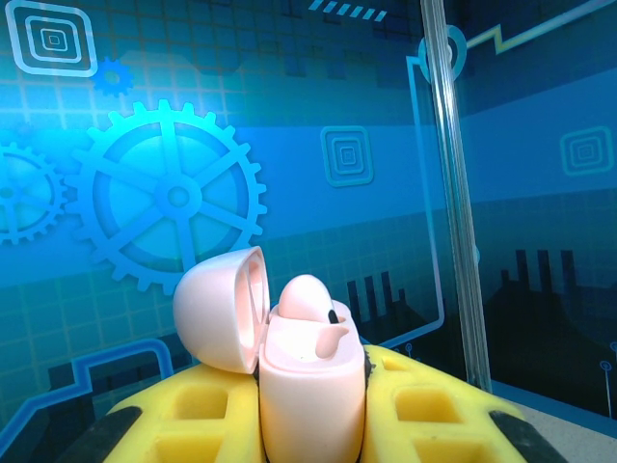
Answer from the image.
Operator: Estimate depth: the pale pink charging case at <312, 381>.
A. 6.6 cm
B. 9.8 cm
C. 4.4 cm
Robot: A
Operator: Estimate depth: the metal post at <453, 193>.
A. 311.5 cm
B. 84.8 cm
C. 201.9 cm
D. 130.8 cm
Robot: B
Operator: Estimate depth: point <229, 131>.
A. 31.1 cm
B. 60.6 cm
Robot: B
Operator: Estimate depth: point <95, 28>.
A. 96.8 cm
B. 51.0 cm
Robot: B
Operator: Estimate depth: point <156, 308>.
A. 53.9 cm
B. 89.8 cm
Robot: A
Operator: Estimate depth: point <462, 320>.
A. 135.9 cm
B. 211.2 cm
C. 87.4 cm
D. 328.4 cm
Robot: C
